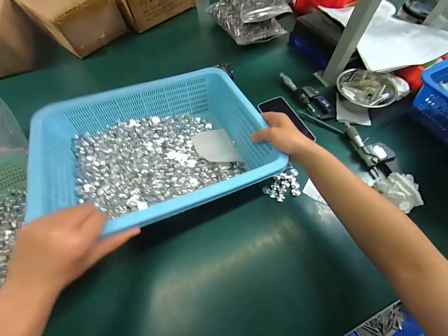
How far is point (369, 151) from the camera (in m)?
0.40
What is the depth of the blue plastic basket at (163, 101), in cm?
37.5
